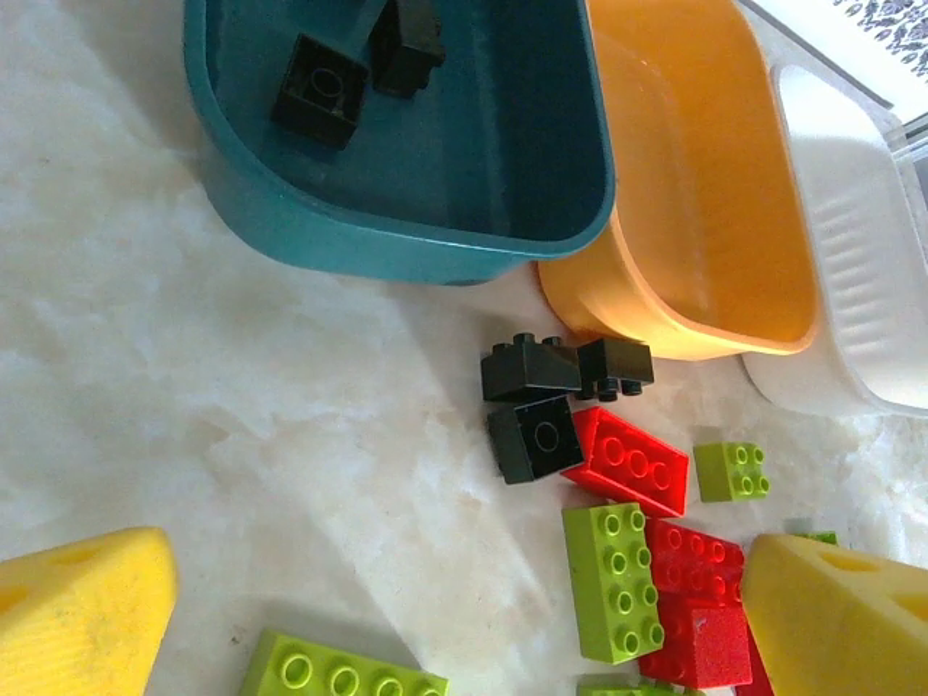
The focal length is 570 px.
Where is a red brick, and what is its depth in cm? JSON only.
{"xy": [627, 460], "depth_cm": 26.5}
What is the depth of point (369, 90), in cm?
26.6
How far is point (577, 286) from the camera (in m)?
0.27
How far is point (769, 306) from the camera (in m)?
0.33
